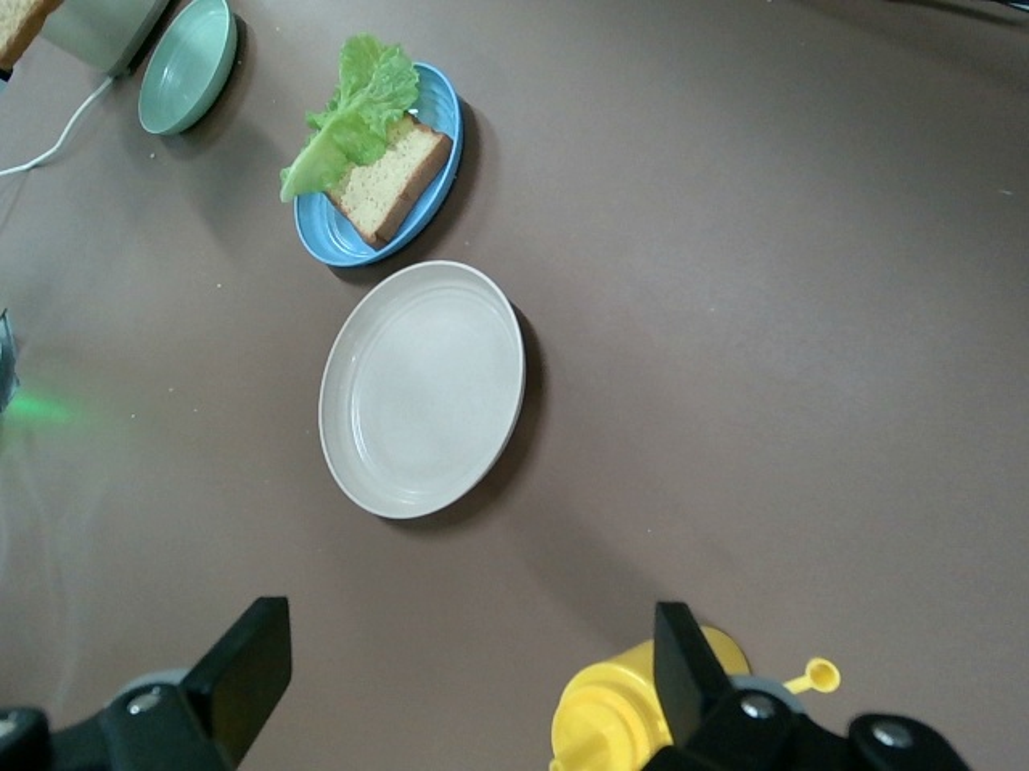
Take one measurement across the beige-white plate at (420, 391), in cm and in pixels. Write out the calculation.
True span ≈ 19.8 cm
Opposite edges: (354, 503), (489, 278)
Span in pixels = √((489 − 354)² + (503 − 278)²) = 262 px
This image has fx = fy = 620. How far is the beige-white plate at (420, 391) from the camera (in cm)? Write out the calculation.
Distance = focal length × true span ÷ span in pixels = 620 × 19.8 ÷ 262 = 46.9 cm
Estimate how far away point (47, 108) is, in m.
1.120
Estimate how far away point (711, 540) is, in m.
0.357
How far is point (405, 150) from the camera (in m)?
0.541
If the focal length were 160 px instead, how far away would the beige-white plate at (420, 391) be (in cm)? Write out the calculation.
Distance = focal length × true span ÷ span in pixels = 160 × 19.8 ÷ 262 = 12.1 cm
